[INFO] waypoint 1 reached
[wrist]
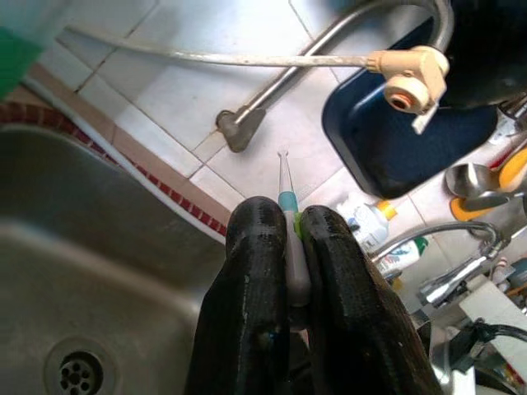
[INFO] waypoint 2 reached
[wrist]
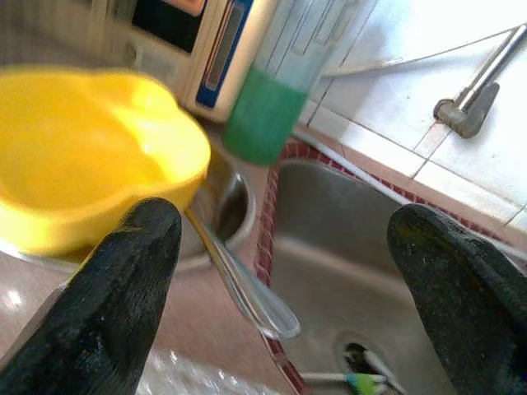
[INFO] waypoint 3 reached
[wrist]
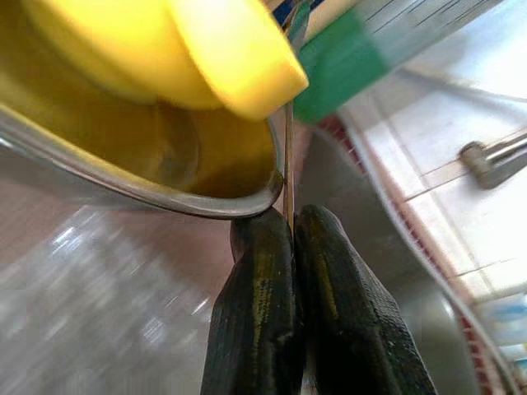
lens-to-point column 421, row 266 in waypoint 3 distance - 48 cm
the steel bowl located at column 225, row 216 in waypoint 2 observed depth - 22 cm
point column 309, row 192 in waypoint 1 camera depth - 62 cm
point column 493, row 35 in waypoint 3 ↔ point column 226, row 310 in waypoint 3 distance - 46 cm
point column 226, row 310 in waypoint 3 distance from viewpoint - 6 cm
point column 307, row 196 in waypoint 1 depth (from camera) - 62 cm
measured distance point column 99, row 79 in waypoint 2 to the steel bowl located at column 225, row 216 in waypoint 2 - 11 cm
